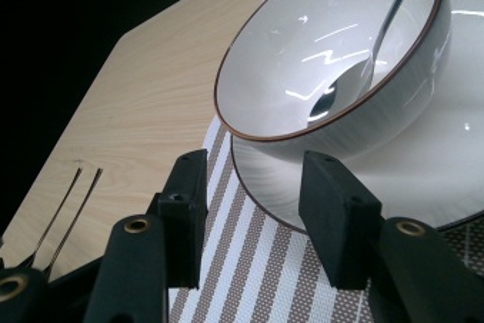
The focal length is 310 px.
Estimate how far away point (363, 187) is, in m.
0.075
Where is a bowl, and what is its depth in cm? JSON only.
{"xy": [307, 35], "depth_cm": 18.6}
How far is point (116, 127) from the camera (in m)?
0.467
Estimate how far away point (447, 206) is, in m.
0.126
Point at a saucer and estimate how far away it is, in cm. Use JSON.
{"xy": [446, 173], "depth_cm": 13.9}
